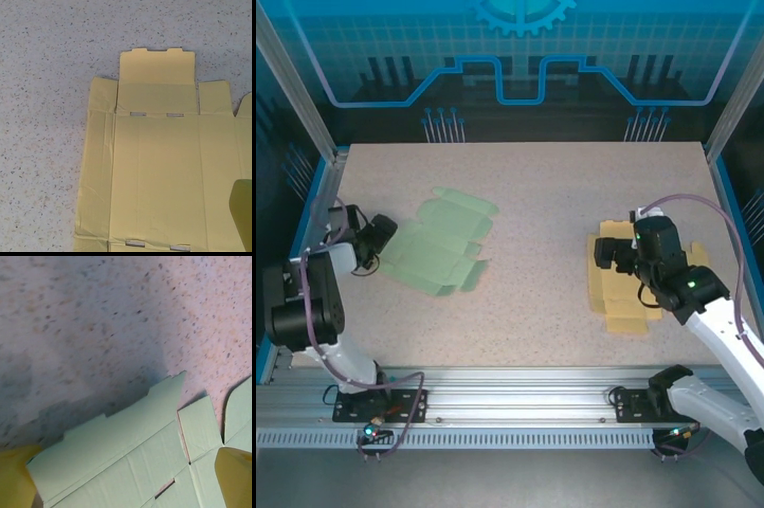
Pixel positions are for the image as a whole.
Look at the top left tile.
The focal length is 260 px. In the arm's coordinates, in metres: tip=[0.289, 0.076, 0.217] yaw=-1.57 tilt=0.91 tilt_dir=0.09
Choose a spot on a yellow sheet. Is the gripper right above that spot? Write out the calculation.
Yellow sheet: at (170, 167)
Spot straight below the gripper: (122, 211)
Error right in the image ≈ 0.055 m
Error up in the image ≈ 0.046 m
Image right, in the arm's axes = (cos(yaw), sin(yaw)) = (cos(-1.57), sin(-1.57)) = (0.001, -1.000)
Image up, in the arm's axes = (-sin(yaw), cos(yaw)) = (1.000, 0.001)
Move = error right × image right + error up × image up = 0.055 × (0.001, -1.000) + 0.046 × (1.000, 0.001) = (0.046, -0.055) m
New position = tip + move = (0.289, 0.076) + (0.046, -0.055) = (0.335, 0.021) m
Length of the move = √(0.046² + (-0.055)²) = 0.072 m
Lined up (within 0.02 m)? 0.072 ≥ 0.02, so no
